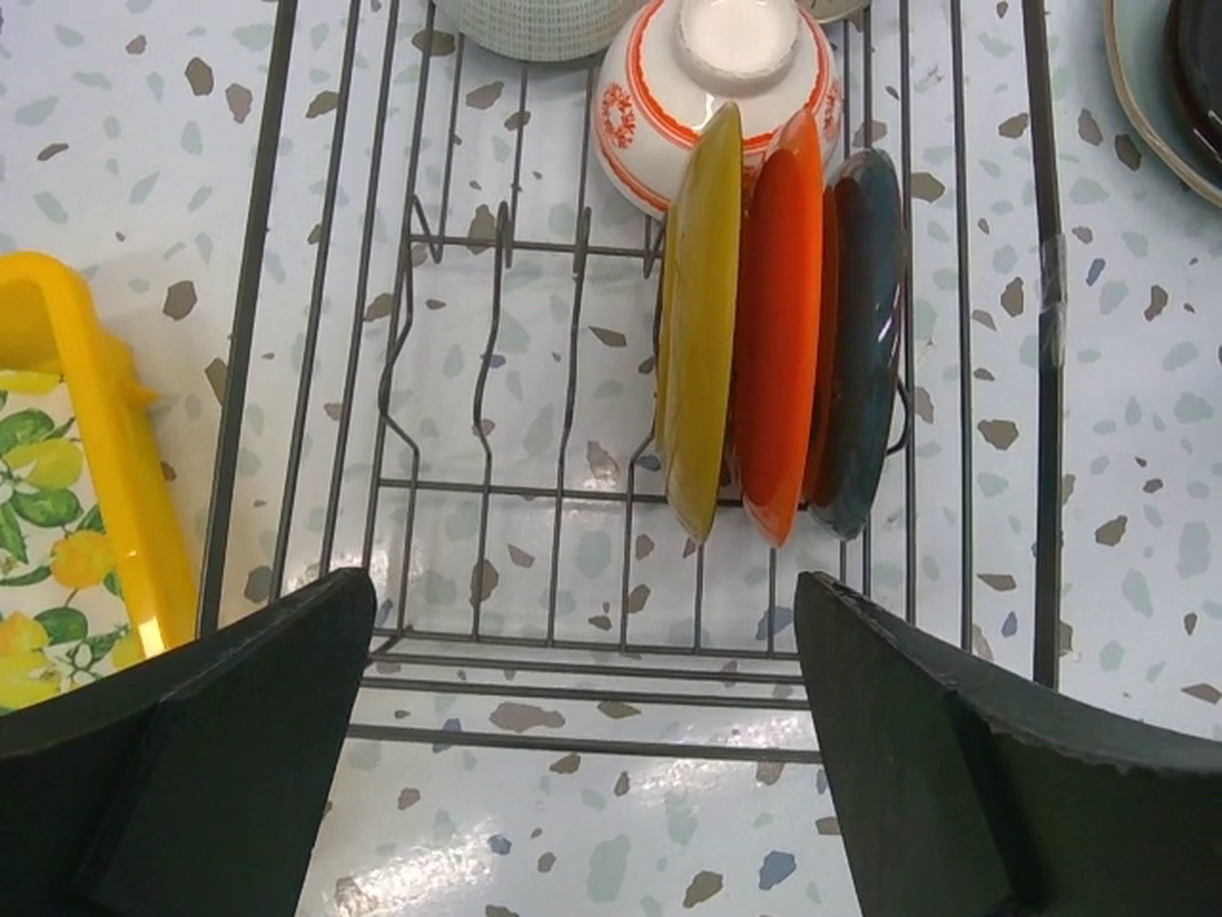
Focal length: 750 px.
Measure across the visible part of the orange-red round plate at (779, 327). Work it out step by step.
Real size ≈ 13.1 cm
Opposite edges: (767, 539), (788, 123)
Size in the image = √((788 - 767)² + (539 - 123)²) = 417 px
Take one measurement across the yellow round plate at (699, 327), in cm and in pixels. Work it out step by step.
Real size ≈ 12.4 cm
Opposite edges: (684, 529), (709, 121)
Size in the image = √((709 - 684)² + (529 - 121)²) = 409 px
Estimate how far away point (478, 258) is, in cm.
34.7
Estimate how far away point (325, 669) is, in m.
0.12
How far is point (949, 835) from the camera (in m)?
0.08
